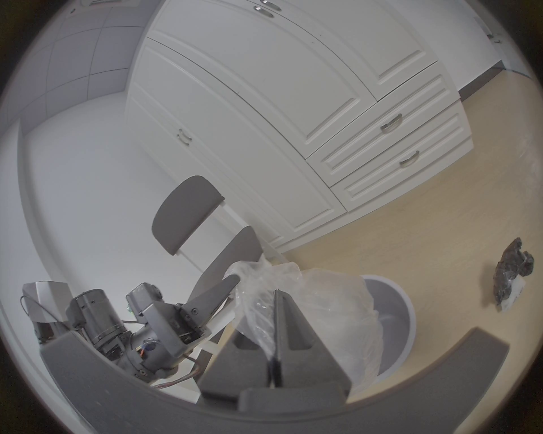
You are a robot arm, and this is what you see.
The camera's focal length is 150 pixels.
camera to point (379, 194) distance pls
Somewhere near 0.622 m.
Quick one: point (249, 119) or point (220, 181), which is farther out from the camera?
That would be point (220, 181).
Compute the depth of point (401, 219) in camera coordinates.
Depth: 0.518 m.
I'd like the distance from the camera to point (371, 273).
Point (371, 273) sits about 0.487 m away.
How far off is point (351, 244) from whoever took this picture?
It's about 0.675 m away.
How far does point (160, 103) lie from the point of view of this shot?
0.626 m from the camera.
